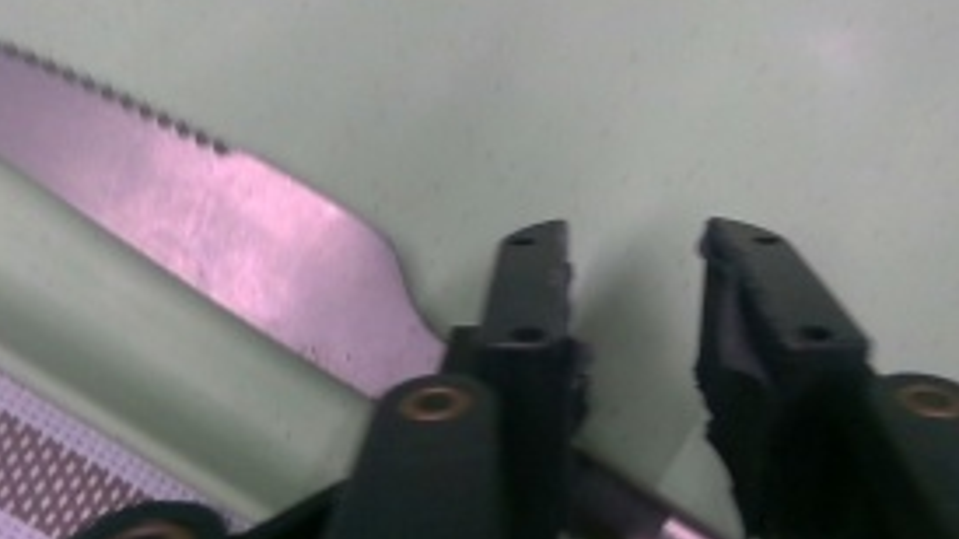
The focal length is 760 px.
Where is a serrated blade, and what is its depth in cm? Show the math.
Position in the image: (253, 236)
Opposite edges: (110, 228), (175, 124)
Apparent size = √((175 − 110)² + (228 − 124)²) = 123 px
Real size ≈ 1.9 cm
Depth = focal length × real size ÷ apparent size = 760 × 1.9 ÷ 123 = 11.7 cm
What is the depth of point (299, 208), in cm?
11.7
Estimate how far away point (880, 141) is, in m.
0.127
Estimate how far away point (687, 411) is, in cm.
11.8
